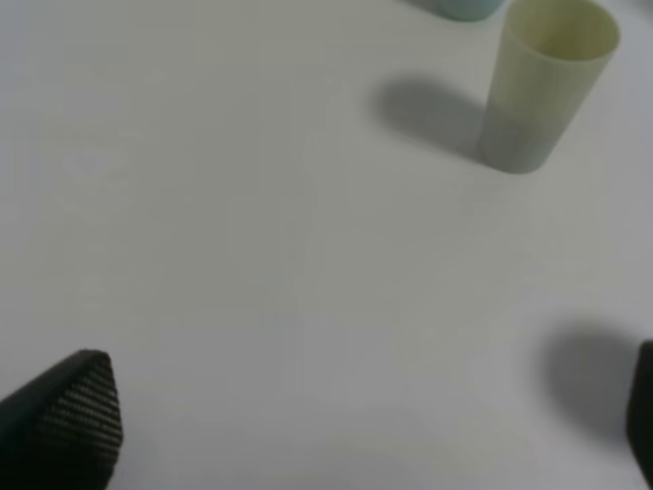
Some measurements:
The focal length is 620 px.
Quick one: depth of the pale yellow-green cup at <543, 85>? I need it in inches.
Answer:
~13.2 in
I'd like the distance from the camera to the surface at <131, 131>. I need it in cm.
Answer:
~41.5 cm
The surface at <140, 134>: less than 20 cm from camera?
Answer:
no
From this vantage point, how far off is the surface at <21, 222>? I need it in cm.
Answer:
~36.2 cm
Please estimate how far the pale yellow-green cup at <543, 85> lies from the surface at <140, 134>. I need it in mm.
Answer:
~251 mm
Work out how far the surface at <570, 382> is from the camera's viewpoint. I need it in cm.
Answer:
~31.0 cm
